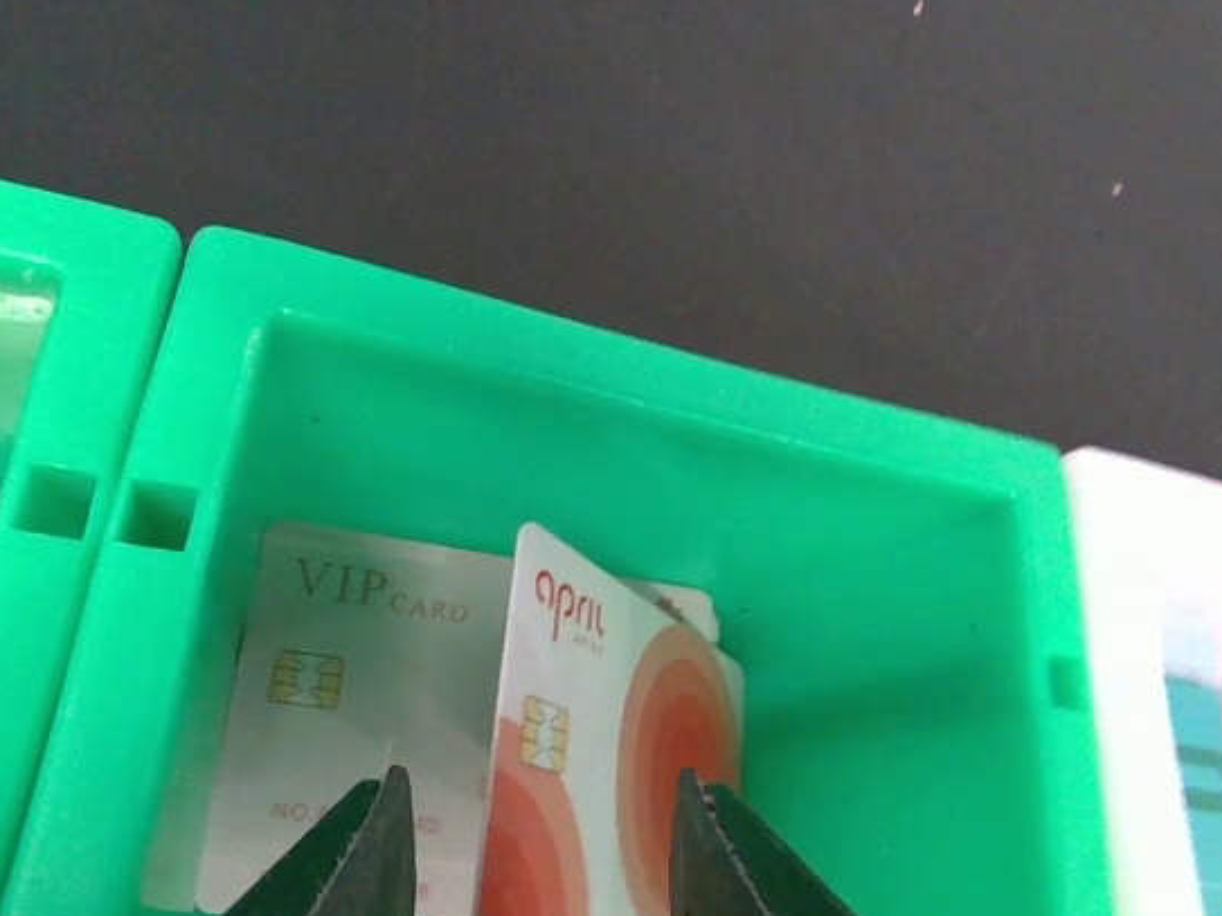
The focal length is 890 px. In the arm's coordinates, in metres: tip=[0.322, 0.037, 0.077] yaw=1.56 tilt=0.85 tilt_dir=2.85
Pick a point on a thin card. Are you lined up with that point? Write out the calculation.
Thin card: at (617, 696)
Where the gripper would land, going straight down: (512, 829)
Error right in the image: about 0.021 m
Error up in the image: about 0.020 m
Image right, in the arm's axes = (cos(yaw), sin(yaw)) = (cos(1.56), sin(1.56)) = (0.011, 1.000)
Image up, in the arm's axes = (-sin(yaw), cos(yaw)) = (-1.000, 0.011)
Move = error right * image right + error up * image up = 0.021 * (0.011, 1.000) + 0.020 * (-1.000, 0.011) = (-0.020, 0.021) m
Target = tip + move = (0.322, 0.037) + (-0.020, 0.021) = (0.302, 0.058) m
Length of the move = sqrt((-0.020)^2 + 0.021^2) = 0.029 m
Lined up (within 0.02 m)? 0.029 >= 0.02, so no
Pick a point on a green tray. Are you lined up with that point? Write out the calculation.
Green tray: at (878, 550)
Where the gripper would land, going straight down: (512, 829)
Error right in the image: about 0.062 m
Error up in the image: about 0.044 m
Image right, in the arm's axes = (cos(yaw), sin(yaw)) = (cos(1.56), sin(1.56)) = (0.011, 1.000)
Image up, in the arm's axes = (-sin(yaw), cos(yaw)) = (-1.000, 0.011)
Move = error right * image right + error up * image up = 0.062 * (0.011, 1.000) + 0.044 * (-1.000, 0.011) = (-0.043, 0.062) m
Target = tip + move = (0.322, 0.037) + (-0.043, 0.062) = (0.279, 0.099) m
Length of the move = sqrt((-0.043)^2 + 0.062^2) = 0.075 m
Lined up (within 0.02 m)? 0.075 >= 0.02, so no
